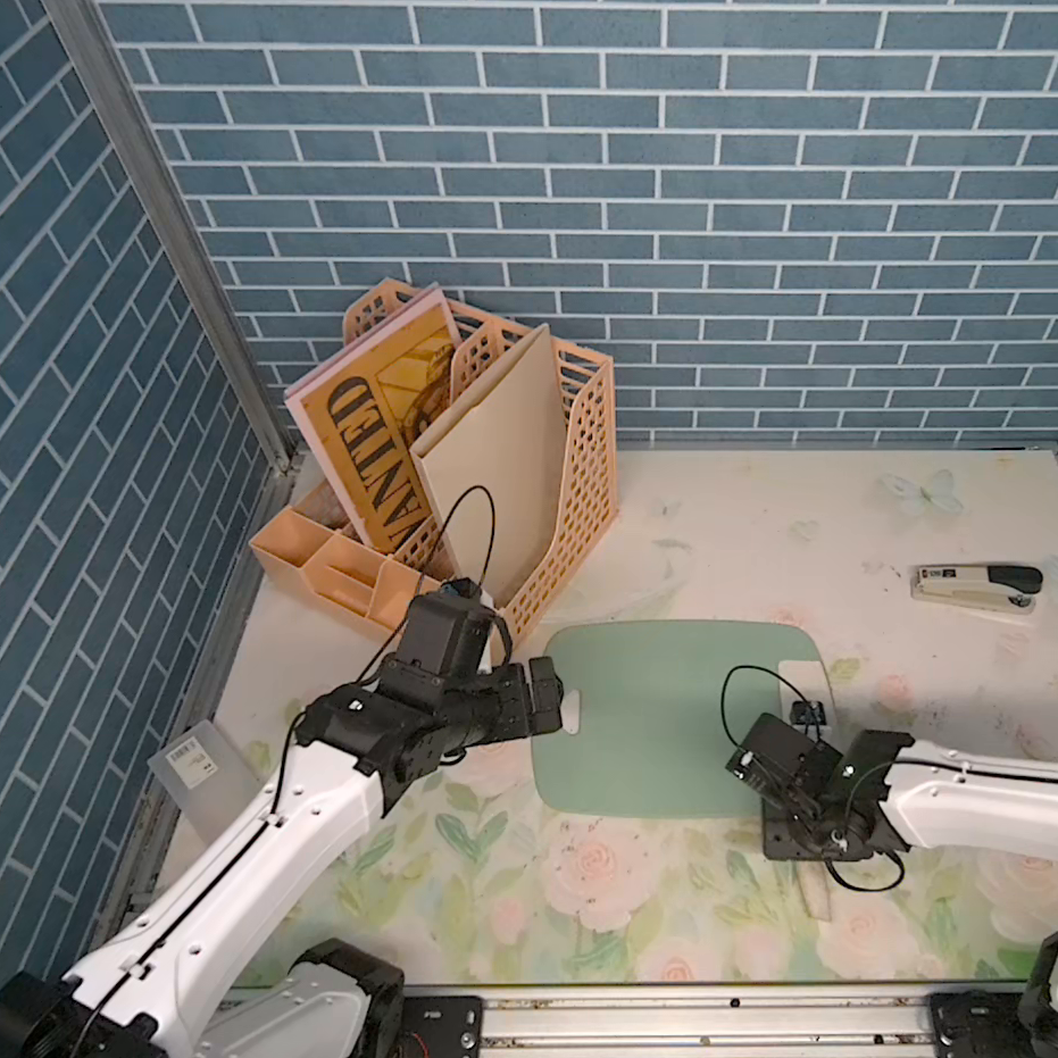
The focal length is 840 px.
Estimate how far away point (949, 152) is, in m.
0.93
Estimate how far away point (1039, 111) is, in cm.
89.8
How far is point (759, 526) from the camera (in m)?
1.15
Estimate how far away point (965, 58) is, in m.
0.86
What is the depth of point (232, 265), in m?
1.04
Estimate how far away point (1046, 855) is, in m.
0.53
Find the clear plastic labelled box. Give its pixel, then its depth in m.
(189, 768), 0.893 m
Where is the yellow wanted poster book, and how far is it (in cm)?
(361, 408), 92.4 cm
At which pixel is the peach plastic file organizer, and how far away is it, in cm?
(388, 298), 104.8 cm
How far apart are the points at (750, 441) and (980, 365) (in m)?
0.34
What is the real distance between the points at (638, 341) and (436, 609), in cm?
60.7
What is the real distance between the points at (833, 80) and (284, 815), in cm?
84.1
